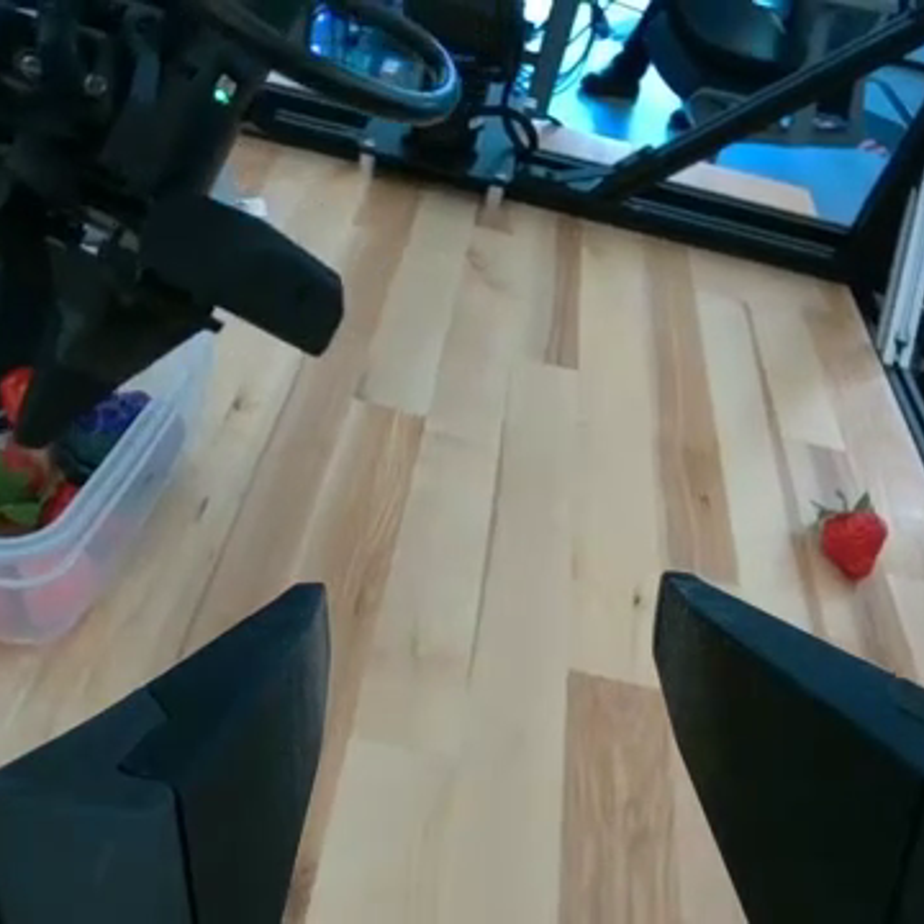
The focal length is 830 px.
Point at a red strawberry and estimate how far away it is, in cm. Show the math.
Pixel: (850, 527)
Endpoints: (824, 555), (880, 518)
Apparent size = √((880 - 824)² + (555 - 518)²) = 67 px
Actual size ≈ 3.4 cm
Distance from the camera = focal length · actual size / apparent size = 830 · 3.4 / 67 = 42.1 cm
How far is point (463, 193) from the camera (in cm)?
68.6
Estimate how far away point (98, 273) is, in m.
0.257
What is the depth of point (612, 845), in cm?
31.9
